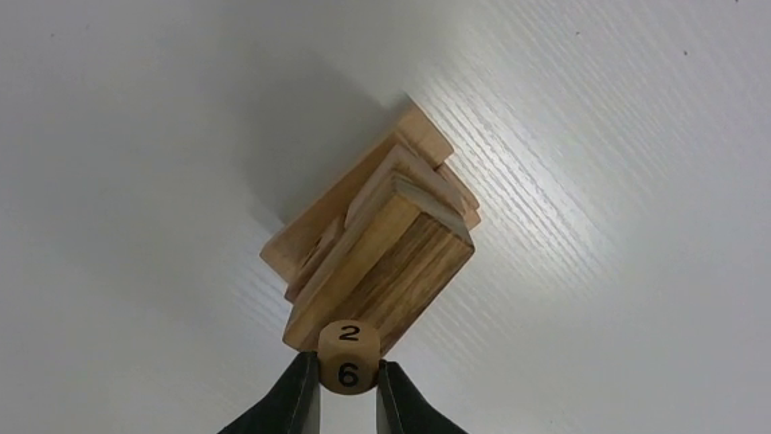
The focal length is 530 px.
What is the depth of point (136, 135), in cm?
22.7
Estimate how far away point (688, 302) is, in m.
0.247
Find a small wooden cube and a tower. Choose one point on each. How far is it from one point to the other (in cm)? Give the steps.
Small wooden cube: at (349, 355), depth: about 13.6 cm
Tower: at (379, 251), depth: about 15.1 cm
Difference across the image: about 2.9 cm
Depth difference = 15.1 - 13.6 = 1.5 cm
Straight-line distance = sqrt(difference across the image^2 + depth difference^2) = sqrt(2.9^2 + 1.5^2) = 3.3 cm
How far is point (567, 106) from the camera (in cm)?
21.3
